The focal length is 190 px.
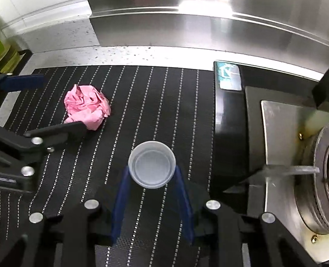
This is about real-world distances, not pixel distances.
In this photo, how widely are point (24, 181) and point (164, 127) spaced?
0.15m

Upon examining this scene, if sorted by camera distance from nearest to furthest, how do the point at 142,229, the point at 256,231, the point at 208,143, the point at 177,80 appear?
the point at 256,231 < the point at 142,229 < the point at 208,143 < the point at 177,80

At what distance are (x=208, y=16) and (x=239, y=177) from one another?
0.642 feet

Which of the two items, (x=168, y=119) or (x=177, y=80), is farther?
(x=177, y=80)

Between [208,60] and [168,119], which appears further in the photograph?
[208,60]

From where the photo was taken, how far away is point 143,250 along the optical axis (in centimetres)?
14.7

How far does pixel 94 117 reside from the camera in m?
0.18

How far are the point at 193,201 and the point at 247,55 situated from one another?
0.789ft

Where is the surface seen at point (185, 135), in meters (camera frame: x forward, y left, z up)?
(0.194, -0.022, -0.002)

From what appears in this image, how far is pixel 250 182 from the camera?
156 millimetres

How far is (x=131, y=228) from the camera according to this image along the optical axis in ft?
0.52

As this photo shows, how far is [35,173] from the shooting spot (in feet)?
0.30

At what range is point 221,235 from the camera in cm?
6.1

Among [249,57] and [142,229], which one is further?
[249,57]

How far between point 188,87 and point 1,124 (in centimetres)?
29.9

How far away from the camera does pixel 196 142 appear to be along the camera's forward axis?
0.19 meters

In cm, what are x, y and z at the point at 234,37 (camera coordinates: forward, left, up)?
(22.1, -10.0, 13.1)

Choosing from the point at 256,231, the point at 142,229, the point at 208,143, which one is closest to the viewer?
the point at 256,231

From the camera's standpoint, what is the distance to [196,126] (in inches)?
7.81

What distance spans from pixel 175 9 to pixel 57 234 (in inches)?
10.10

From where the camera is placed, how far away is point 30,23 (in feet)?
0.76

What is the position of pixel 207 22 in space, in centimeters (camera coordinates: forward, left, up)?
(20.9, -5.9, 14.5)

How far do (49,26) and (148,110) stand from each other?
229mm
